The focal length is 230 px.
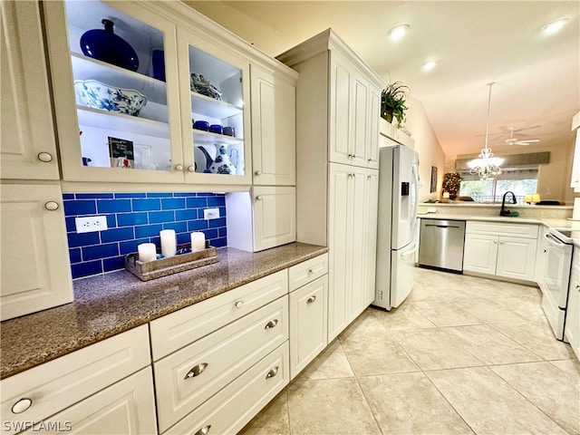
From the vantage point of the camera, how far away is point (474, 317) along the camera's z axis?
8.07 feet

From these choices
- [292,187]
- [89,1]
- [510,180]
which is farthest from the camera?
[510,180]

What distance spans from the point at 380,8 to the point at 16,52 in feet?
8.08

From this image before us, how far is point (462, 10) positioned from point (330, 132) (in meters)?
1.88

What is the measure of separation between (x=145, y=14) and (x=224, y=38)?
405 mm

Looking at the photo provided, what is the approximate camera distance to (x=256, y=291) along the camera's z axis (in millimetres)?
1256

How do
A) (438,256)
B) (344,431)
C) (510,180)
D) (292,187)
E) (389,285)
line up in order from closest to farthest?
(344,431), (292,187), (389,285), (438,256), (510,180)

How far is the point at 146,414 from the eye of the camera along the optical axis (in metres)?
0.87

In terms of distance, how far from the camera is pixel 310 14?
2.00 meters

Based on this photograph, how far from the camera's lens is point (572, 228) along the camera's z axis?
97.1 inches

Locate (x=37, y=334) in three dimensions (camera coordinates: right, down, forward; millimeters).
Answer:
(-785, 365, 729)

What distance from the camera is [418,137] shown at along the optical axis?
466 centimetres

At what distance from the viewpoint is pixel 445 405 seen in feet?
4.81

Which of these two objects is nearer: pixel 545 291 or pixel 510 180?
pixel 545 291

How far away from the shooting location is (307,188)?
1822mm

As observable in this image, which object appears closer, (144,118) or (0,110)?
(0,110)

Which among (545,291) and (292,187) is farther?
(545,291)

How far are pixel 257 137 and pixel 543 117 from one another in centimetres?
696

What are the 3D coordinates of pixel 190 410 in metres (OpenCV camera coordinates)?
(-0.43, 0.83, 1.01)

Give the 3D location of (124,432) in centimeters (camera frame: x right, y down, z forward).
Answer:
(-58, 75, 82)

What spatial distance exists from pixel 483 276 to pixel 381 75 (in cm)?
333

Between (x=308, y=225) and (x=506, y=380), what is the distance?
5.79 ft

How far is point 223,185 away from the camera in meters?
1.43
